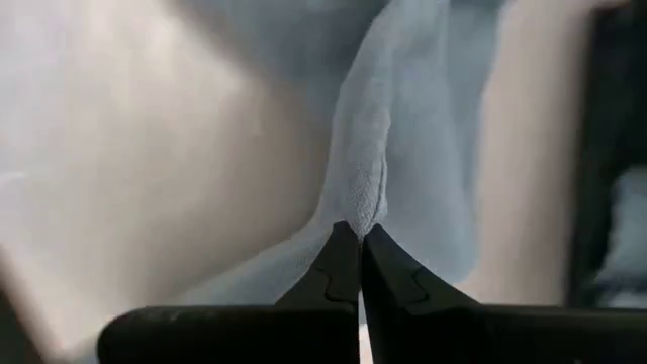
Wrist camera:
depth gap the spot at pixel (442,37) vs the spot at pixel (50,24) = 5.5 centimeters
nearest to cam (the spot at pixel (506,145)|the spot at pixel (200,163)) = the spot at pixel (200,163)
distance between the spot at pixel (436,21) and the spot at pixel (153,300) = 23.8 centimeters
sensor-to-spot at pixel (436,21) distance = 20.1 centimeters
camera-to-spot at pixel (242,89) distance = 17.9 centimeters
